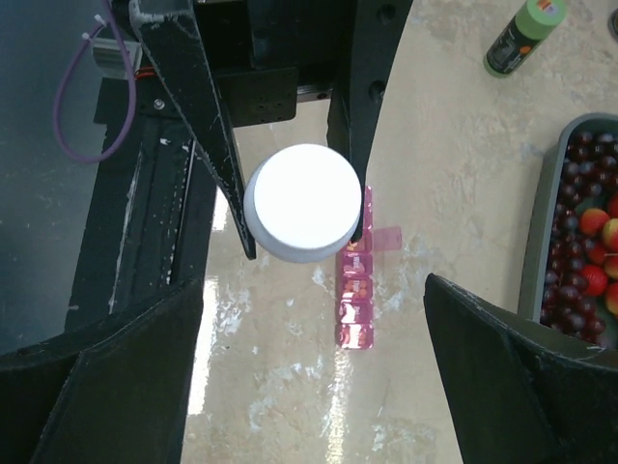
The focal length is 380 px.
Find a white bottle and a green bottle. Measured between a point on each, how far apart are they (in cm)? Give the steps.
White bottle: at (303, 200), depth ≈ 13.4 cm
Green bottle: at (537, 18), depth ≈ 45.2 cm
Gap in the image plane ≈ 36.9 cm
Depth gap = 45.2 - 13.4 = 31.8 cm
Total distance = √(gap in the image plane² + depth gap²) = √(36.9² + 31.8²) = 48.7 cm
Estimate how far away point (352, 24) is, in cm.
14.3
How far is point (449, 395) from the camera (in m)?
0.120
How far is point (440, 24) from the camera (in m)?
0.564
